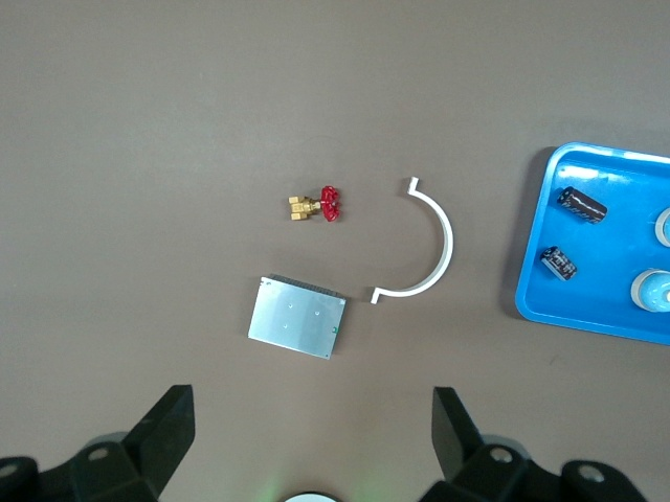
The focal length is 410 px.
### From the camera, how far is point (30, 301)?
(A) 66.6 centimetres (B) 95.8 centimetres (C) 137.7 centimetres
A

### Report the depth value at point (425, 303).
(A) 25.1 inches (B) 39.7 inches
A

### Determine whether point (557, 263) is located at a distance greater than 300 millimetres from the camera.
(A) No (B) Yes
B

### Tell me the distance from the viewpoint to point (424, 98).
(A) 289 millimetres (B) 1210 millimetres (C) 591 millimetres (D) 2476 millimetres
C

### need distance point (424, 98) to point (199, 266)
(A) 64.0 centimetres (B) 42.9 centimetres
B

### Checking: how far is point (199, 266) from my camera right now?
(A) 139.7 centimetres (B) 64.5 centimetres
B

